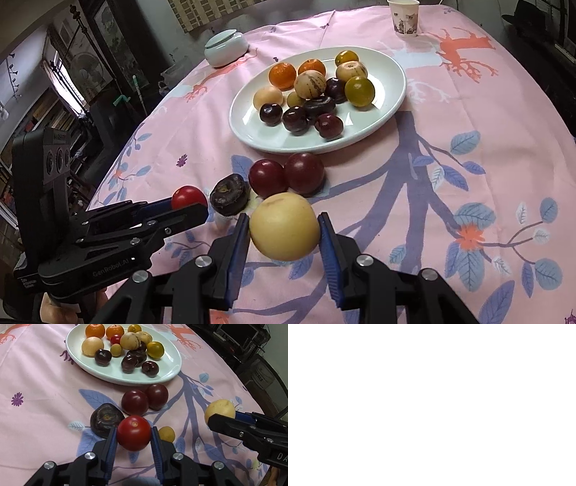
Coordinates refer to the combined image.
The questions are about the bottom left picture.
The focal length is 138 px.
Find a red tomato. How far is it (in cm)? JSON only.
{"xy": [133, 432], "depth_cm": 11.1}
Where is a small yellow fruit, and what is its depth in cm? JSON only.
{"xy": [166, 433], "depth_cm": 17.4}
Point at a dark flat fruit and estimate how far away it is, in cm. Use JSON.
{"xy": [104, 418], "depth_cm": 16.9}
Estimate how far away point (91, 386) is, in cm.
22.3
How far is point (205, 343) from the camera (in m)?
0.485
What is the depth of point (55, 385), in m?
0.203
